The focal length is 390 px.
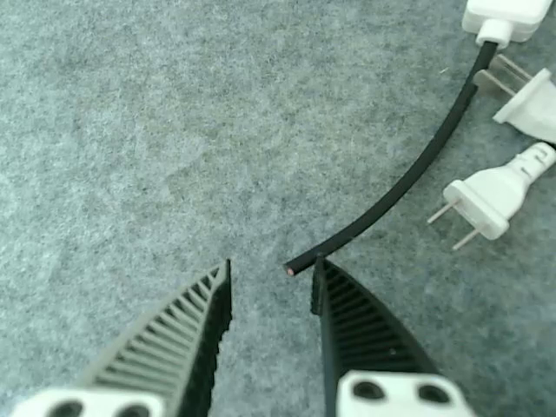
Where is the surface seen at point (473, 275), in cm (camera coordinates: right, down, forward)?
(7.2, 2.5, 14.4)

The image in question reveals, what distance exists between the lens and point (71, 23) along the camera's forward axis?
21.3 centimetres

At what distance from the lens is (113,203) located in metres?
0.180

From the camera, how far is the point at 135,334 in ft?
0.296

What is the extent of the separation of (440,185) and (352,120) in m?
0.045

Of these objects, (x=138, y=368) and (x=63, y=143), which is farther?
(x=63, y=143)

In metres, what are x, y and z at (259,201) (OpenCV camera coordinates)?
(-0.007, -0.003, 0.167)

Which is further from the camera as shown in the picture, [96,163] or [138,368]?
[96,163]

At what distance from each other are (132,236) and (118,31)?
0.111 metres

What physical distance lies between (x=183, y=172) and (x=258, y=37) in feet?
0.244

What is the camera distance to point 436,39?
0.563ft

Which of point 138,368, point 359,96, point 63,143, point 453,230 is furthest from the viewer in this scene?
point 63,143

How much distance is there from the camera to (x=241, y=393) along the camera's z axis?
147 mm

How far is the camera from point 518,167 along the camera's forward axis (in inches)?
5.57

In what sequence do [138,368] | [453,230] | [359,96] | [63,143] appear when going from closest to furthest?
[138,368] < [453,230] < [359,96] < [63,143]

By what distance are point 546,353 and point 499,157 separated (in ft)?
0.236

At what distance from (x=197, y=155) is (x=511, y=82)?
5.34 inches

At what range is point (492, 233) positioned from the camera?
14.0cm

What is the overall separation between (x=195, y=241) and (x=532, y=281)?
12.9 cm

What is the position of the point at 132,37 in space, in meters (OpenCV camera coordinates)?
(-0.074, -0.087, 0.203)

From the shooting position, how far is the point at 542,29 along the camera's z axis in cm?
16.4

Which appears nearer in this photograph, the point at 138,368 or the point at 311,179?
the point at 138,368

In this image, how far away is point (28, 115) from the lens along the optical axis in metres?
0.202
